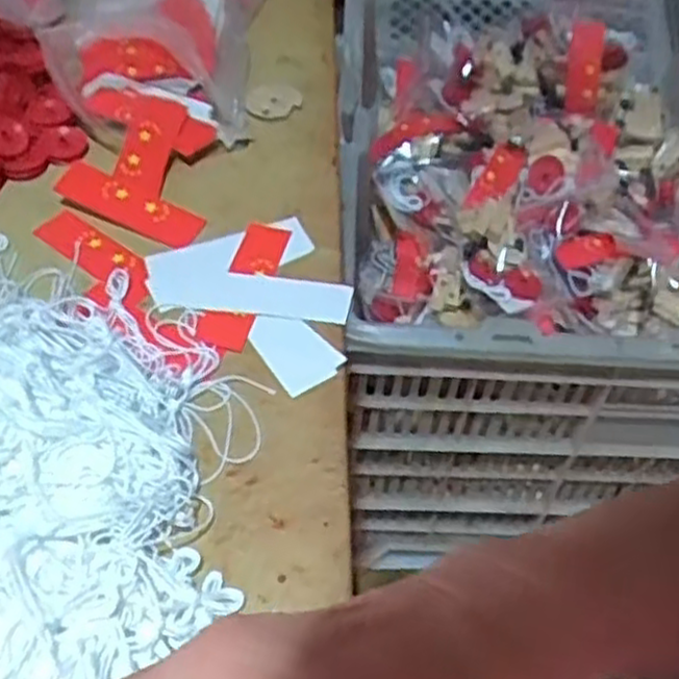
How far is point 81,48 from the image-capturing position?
542mm

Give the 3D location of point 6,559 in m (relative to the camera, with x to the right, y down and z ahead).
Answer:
(-0.125, 0.083, 0.297)

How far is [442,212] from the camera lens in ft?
2.041

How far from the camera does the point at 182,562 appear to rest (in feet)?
1.079

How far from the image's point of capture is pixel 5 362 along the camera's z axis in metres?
0.336

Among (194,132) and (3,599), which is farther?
(194,132)

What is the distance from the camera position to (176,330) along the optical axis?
40.8cm

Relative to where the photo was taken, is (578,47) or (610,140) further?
(610,140)

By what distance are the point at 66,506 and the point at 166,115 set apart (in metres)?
0.268

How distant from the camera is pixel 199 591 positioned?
322 mm

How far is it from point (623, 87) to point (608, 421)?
0.269 metres

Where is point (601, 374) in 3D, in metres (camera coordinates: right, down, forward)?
(0.180, 0.024, 0.540)

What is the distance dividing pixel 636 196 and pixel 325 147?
1.026 feet

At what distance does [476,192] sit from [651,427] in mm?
231

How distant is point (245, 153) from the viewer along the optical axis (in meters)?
0.494

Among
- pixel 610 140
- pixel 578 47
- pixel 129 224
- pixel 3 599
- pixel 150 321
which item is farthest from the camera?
pixel 610 140

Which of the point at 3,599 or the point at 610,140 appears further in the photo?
the point at 610,140

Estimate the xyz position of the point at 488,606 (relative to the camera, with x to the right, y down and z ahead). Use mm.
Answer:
(39, 71, 209)

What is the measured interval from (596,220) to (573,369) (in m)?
0.156

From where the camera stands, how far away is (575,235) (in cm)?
63.3

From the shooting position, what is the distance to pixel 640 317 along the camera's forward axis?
67.0cm

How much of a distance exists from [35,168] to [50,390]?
196 millimetres

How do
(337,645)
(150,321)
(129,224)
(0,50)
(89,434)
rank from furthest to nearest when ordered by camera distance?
(0,50) > (129,224) > (150,321) > (89,434) > (337,645)
